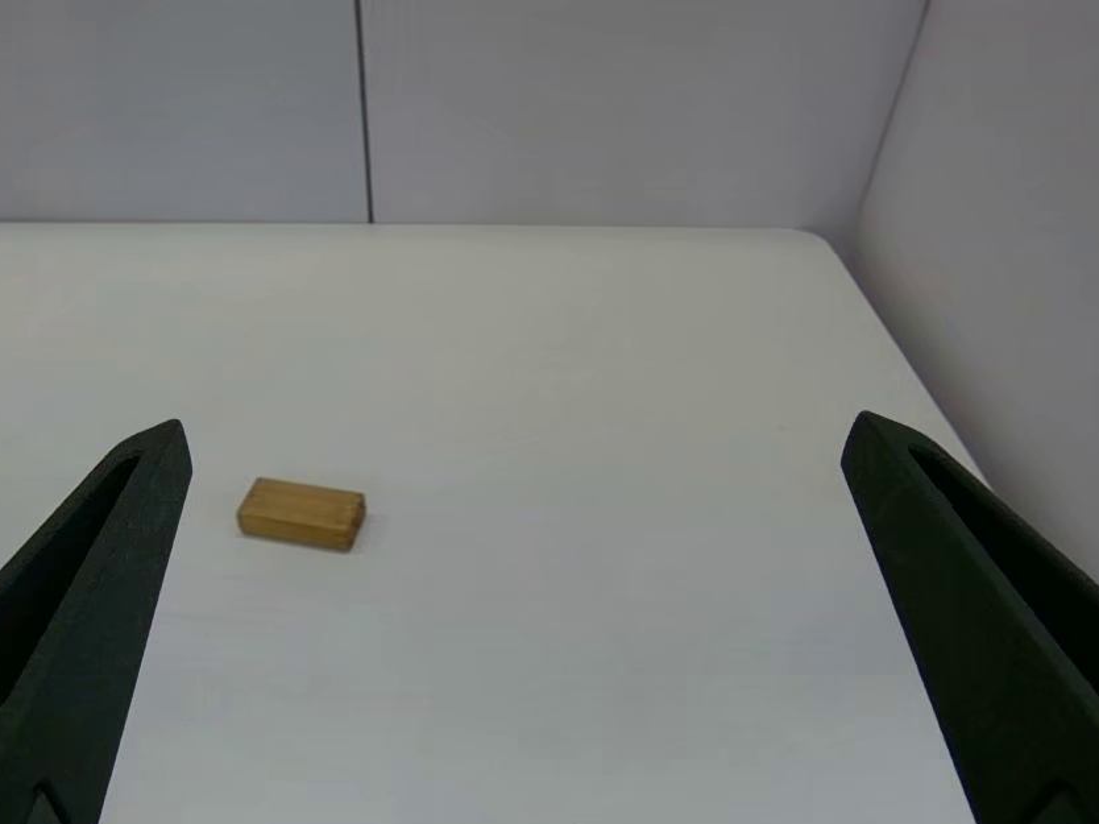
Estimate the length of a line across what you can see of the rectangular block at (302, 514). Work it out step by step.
Physical size ≈ 6.1 cm
Endpoints: (240, 505), (362, 524)
Size in pixels = √((362 - 240)² + (524 - 505)²) = 123 px
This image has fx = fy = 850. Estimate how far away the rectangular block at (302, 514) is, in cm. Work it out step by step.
Depth = focal length · physical size / size in pixels = 850 · 6.1 / 123 = 42.2 cm
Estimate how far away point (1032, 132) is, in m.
0.454
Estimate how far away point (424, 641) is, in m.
0.365
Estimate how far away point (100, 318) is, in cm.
59.3
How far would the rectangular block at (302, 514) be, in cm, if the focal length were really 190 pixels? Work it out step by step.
Depth = focal length · physical size / size in pixels = 190 · 6.1 / 123 = 9.4 cm
